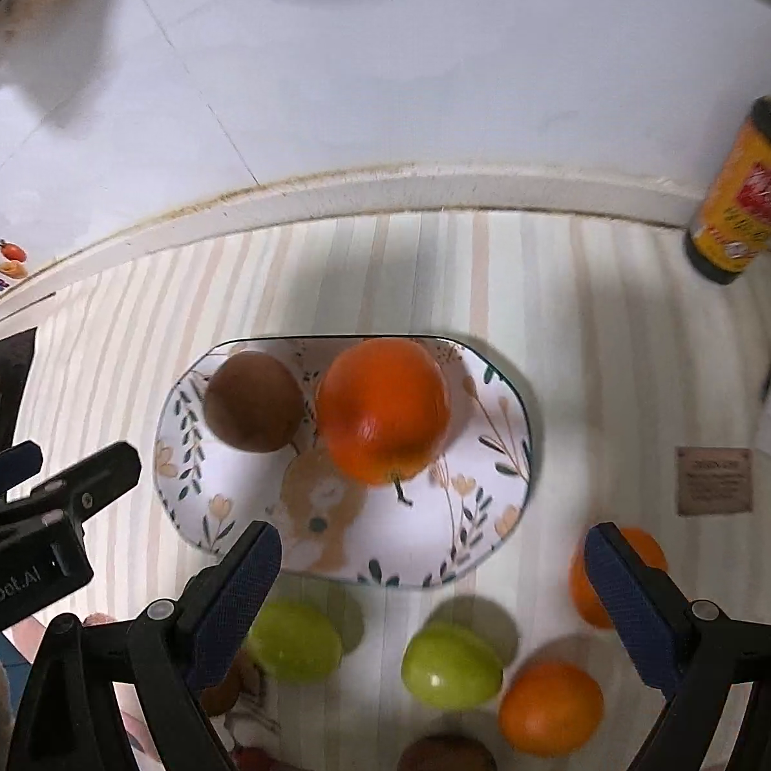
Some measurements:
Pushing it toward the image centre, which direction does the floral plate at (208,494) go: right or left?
Right
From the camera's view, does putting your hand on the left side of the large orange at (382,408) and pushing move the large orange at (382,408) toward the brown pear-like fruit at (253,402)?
No
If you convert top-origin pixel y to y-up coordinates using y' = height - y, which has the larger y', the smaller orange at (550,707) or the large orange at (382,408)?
The large orange
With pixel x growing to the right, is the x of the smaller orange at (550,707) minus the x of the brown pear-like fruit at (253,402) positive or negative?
Positive
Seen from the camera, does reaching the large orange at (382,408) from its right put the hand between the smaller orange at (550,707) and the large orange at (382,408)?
Yes
